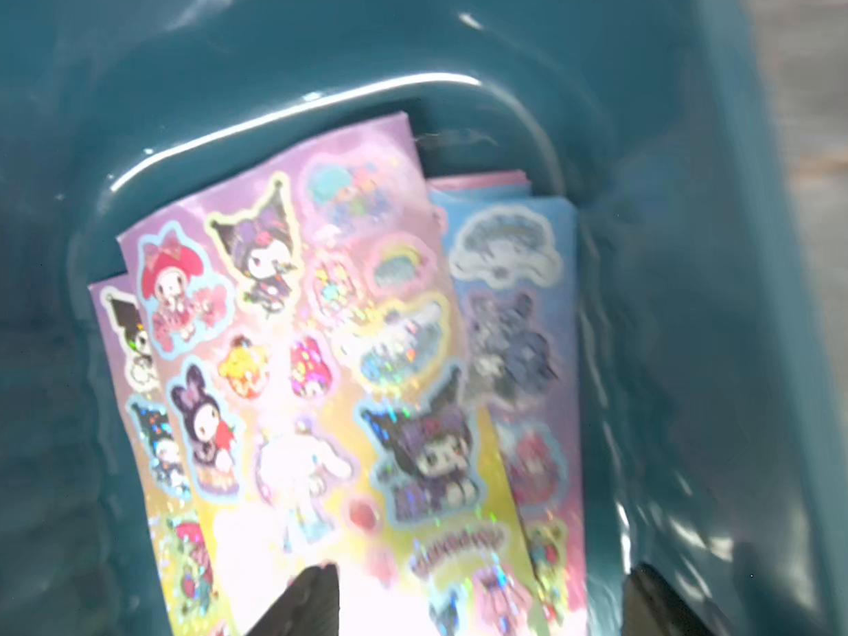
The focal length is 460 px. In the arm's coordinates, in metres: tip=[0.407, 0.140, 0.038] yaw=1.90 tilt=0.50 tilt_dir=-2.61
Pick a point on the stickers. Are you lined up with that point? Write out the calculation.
Stickers: pixel (332, 356)
Where the gripper would land: (490, 544)
Offset right in the image ~ -0.040 m
Offset up in the image ~ 0.043 m
Image right, in the arm's axes = (cos(yaw), sin(yaw)) = (cos(1.90), sin(1.90)) = (-0.323, 0.946)
Image up, in the arm's axes = (-sin(yaw), cos(yaw)) = (-0.946, -0.323)
Move = offset right * image right + offset up * image up = -0.040 * (-0.323, 0.946) + 0.043 * (-0.946, -0.323) = (-0.028, -0.052) m
Target = tip + move = (0.407, 0.140) + (-0.028, -0.052) = (0.379, 0.088) m
Length of the move = sqrt((-0.028)**2 + (-0.052)**2) = 0.059 m
Lined up (within 0.02 m)? 0.059 >= 0.02, so no
